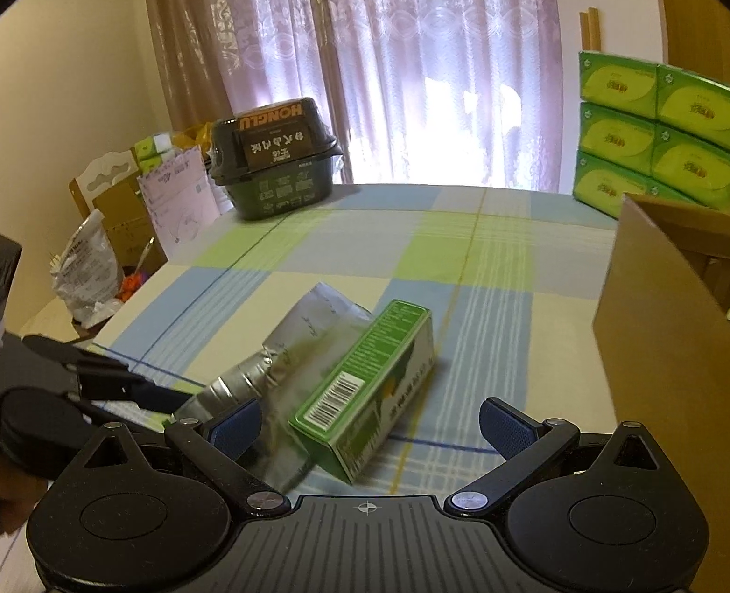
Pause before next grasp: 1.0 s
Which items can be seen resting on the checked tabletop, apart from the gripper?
Green carton, clear plastic packaging, black tub, stacked green boxes, cardboard box
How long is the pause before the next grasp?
1.0 s
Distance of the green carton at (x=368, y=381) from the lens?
It's 0.191 meters away.
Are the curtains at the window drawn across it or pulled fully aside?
Drawn across
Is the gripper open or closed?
Open
